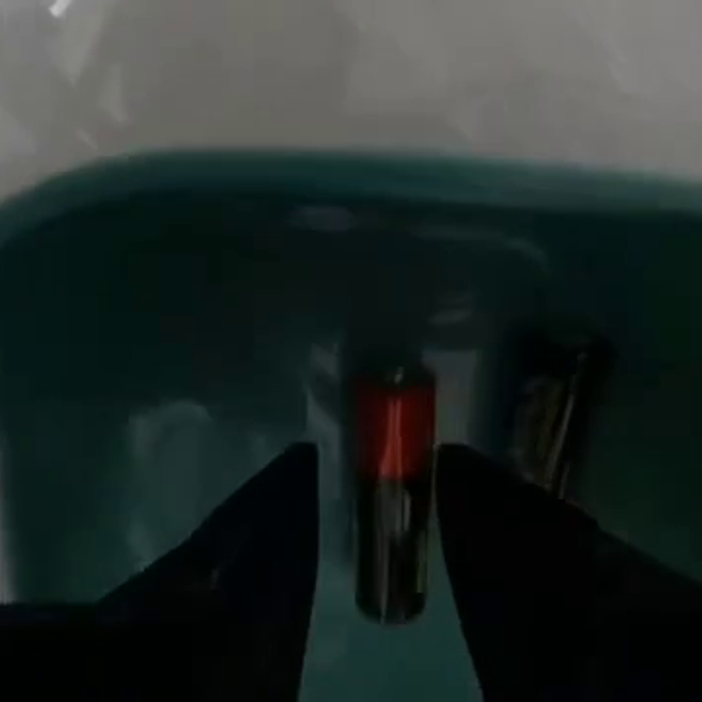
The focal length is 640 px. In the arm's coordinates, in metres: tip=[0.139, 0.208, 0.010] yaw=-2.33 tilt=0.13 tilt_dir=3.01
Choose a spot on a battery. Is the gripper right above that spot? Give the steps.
Battery: at (392, 490)
Spot straight below the gripper: (381, 453)
Gap right in the picture ~ 0.002 m
Gap up in the picture ~ -0.006 m
Picture right, in the arm's axes = (cos(yaw), sin(yaw)) = (cos(-2.33), sin(-2.33)) = (-0.688, -0.725)
Picture up, in the arm's axes = (-sin(yaw), cos(yaw)) = (0.725, -0.688)
Move = gap right * picture right + gap up * picture up = 0.002 * (-0.688, -0.725) + (-0.006) * (0.725, -0.688) = (-0.006, 0.003) m
Target = tip + move = (0.139, 0.208) + (-0.006, 0.003) = (0.133, 0.211) m
Length of the move = sqrt((-0.006)**2 + 0.003**2) = 0.007 m
Lined up (within 0.02 m)? 0.007 < 0.02, so yes
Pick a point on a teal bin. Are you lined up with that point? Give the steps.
Teal bin: at (84, 295)
Spot straight below the gripper: (381, 453)
Gap right in the picture ~ -0.051 m
Gap up in the picture ~ 0.026 m
Picture right, in the arm's axes = (cos(yaw), sin(yaw)) = (cos(-2.33), sin(-2.33)) = (-0.688, -0.725)
Picture up, in the arm's axes = (-sin(yaw), cos(yaw)) = (0.725, -0.688)
Move = gap right * picture right + gap up * picture up = -0.051 * (-0.688, -0.725) + 0.026 * (0.725, -0.688) = (0.054, 0.019) m
Target = tip + move = (0.139, 0.208) + (0.054, 0.019) = (0.193, 0.227) m
Length of the move = sqrt(0.054**2 + 0.019**2) = 0.057 m
Lined up (within 0.02 m)? 0.057 >= 0.02, so no
